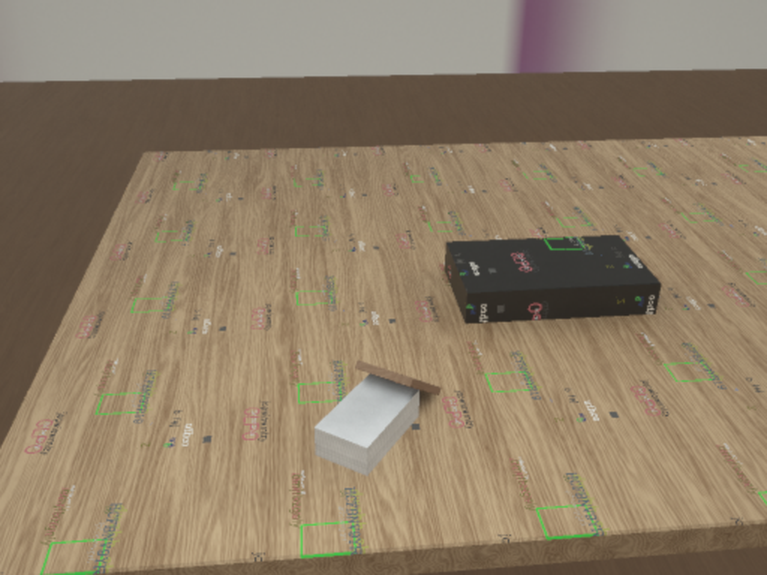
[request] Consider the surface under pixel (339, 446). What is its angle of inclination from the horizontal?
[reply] 89 degrees
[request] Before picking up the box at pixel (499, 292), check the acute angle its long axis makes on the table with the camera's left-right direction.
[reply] 6 degrees
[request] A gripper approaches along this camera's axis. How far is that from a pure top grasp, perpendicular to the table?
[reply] 61 degrees
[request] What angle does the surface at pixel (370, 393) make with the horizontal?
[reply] 0 degrees
